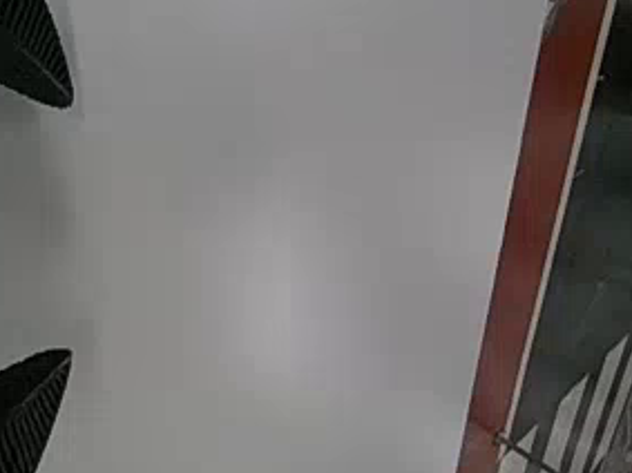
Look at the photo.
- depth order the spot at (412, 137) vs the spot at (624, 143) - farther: the spot at (624, 143)
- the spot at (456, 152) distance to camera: 15.0 inches
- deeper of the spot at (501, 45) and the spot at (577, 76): the spot at (577, 76)
